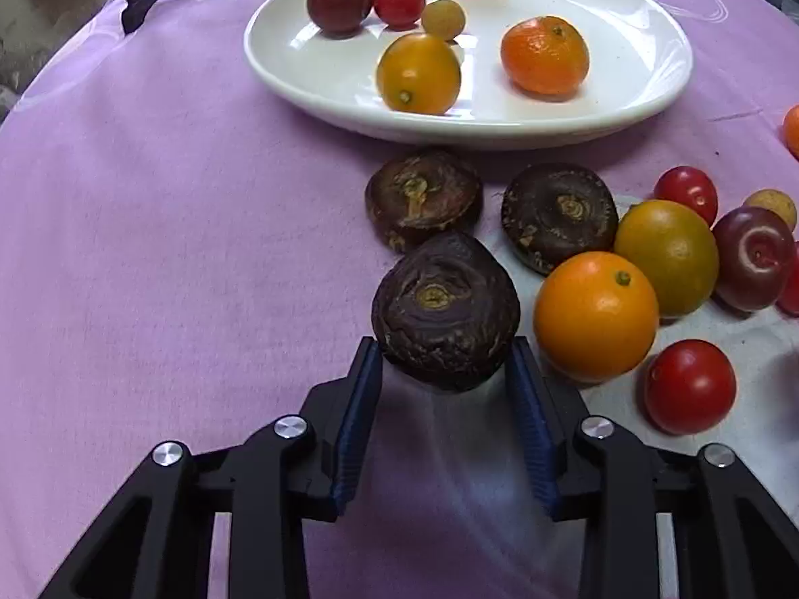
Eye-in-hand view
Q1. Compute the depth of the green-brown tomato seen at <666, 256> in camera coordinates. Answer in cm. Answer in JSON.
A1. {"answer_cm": 11.4}

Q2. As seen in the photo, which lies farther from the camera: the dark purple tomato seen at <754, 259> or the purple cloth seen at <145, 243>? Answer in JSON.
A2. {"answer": "purple cloth"}

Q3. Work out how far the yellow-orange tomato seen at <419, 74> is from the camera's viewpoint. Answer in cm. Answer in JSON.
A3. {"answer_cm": 14.8}

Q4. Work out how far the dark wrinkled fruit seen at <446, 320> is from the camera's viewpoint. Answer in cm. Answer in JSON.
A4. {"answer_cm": 11.1}

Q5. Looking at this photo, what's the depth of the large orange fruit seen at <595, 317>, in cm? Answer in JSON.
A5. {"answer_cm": 9.9}

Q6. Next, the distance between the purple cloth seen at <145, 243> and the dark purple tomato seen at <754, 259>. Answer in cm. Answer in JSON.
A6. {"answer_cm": 24.0}

